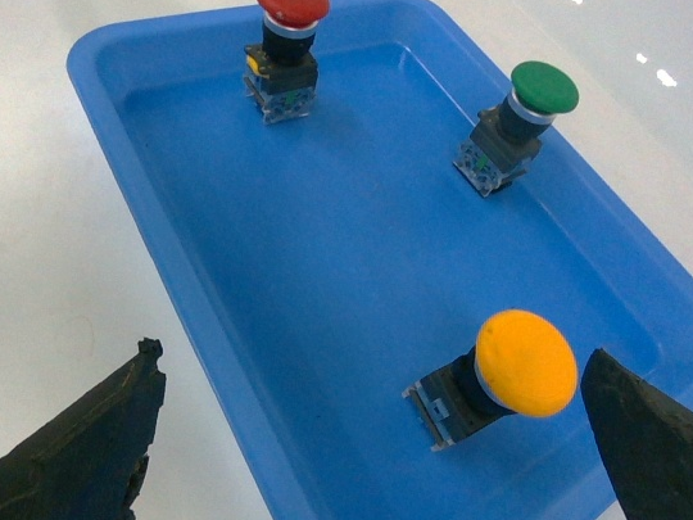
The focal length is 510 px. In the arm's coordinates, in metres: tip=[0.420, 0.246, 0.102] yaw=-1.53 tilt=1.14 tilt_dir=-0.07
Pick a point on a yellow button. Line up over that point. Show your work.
Yellow button: at (511, 371)
Going straight down, the gripper lands at: (287, 469)
Gap right in the picture ≈ 0.066 m
Gap up in the picture ≈ 0.025 m
Picture right, in the arm's axes = (cos(yaw), sin(yaw)) = (cos(-1.53), sin(-1.53)) = (0.041, -0.999)
Picture up, in the arm's axes = (-sin(yaw), cos(yaw)) = (0.999, 0.041)
Move = gap right * picture right + gap up * picture up = 0.066 * (0.041, -0.999) + 0.025 * (0.999, 0.041) = (0.028, -0.065) m
Goal = tip + move = (0.420, 0.246) + (0.028, -0.065) = (0.448, 0.181) m
Distance to move = sqrt(0.028^2 + (-0.065)^2) = 0.071 m
Lined up already (within 0.02 m)? 0.071 >= 0.02, so no
